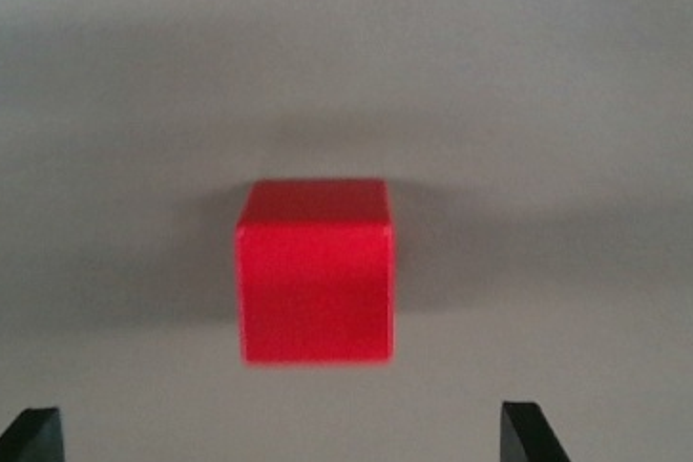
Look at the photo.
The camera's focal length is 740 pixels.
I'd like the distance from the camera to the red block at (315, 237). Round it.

23 cm

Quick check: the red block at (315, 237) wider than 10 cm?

no

